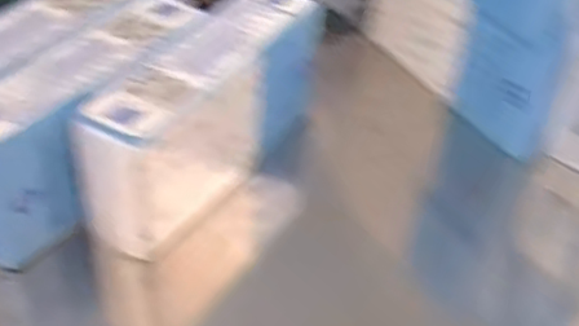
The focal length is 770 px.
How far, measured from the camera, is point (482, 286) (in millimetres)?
1103

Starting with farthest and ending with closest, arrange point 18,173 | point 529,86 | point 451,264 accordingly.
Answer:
1. point 451,264
2. point 529,86
3. point 18,173

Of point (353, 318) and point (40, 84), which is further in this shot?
point (353, 318)

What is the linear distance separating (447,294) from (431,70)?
1.064 feet

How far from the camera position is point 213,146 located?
80.5 centimetres

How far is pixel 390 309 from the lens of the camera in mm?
1144

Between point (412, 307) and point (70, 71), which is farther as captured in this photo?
point (412, 307)

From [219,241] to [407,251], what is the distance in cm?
35.7

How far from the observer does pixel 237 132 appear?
82.3 cm

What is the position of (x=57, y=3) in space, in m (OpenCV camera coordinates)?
(-0.253, -0.174, 0.833)

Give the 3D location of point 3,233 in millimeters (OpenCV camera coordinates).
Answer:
(-284, 70, 747)

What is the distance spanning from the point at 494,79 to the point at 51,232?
1.764ft

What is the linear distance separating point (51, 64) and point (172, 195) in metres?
0.181

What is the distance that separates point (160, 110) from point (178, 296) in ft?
0.747

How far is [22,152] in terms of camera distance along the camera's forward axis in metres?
0.708

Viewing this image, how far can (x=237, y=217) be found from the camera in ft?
2.933

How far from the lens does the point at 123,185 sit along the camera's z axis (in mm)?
739

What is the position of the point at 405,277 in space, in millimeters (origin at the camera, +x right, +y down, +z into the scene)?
(167, 167, 1133)

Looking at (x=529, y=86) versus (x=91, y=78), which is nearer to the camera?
(x=91, y=78)

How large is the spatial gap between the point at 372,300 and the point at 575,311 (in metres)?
0.277

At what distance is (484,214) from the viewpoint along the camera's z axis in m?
1.079

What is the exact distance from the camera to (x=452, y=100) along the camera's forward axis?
3.321 ft

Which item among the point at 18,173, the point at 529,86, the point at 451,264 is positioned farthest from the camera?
the point at 451,264
